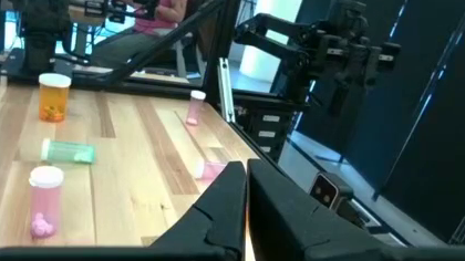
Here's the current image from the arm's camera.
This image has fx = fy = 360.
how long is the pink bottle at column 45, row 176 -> 2.6 inches.
